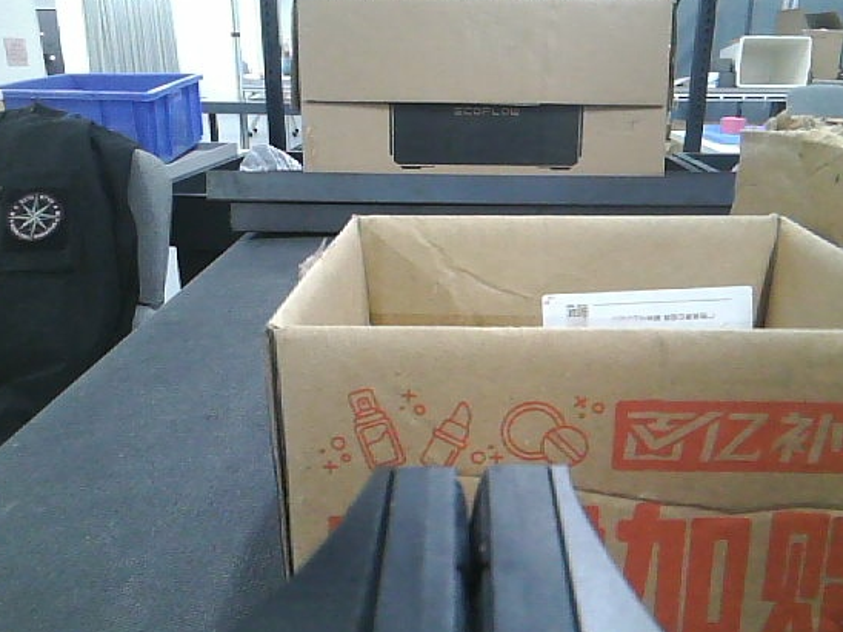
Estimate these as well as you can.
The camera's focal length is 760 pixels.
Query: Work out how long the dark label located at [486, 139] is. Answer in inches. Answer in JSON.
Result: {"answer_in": 10.2}
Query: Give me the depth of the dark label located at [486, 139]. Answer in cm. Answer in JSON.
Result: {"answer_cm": 102.7}
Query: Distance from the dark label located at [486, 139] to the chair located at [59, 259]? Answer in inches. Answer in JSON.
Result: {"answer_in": 22.7}
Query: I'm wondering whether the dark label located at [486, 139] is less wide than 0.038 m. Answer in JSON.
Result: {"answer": false}
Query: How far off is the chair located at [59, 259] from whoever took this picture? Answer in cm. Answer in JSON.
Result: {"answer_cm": 98.4}
